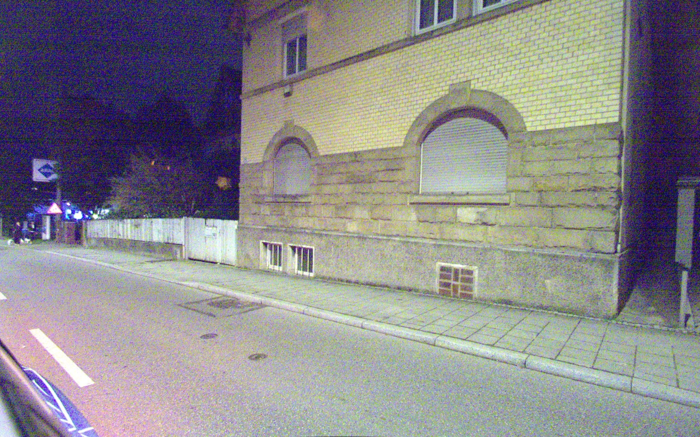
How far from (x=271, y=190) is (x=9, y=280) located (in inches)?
297

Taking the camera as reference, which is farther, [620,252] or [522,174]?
[522,174]

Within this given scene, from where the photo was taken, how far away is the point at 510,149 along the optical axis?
596cm

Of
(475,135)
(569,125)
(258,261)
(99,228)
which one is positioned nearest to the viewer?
(569,125)

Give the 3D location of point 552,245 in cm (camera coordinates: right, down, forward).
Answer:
(312, 42, 546)

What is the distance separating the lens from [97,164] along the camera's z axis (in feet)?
92.7

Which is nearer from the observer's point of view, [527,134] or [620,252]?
[620,252]

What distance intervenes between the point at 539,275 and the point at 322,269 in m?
4.59

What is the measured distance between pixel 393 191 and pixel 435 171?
2.96ft

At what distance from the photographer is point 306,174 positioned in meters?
9.34

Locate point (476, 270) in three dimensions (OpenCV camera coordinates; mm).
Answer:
(2216, 868, 6118)

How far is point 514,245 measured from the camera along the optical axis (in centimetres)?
575

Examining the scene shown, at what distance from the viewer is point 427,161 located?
706 centimetres

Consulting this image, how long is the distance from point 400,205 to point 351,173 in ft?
4.84

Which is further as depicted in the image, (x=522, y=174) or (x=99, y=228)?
(x=99, y=228)

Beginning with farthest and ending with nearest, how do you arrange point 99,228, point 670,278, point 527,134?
point 99,228, point 670,278, point 527,134

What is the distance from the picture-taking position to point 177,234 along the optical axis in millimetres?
13542

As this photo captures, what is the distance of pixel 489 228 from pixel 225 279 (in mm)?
6215

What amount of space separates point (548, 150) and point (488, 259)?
1.87m

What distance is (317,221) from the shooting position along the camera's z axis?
877cm

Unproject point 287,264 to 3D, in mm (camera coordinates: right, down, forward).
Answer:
(-1481, 1185, 9401)

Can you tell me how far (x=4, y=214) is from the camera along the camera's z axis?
37.8 m

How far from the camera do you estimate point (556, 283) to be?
5.31m
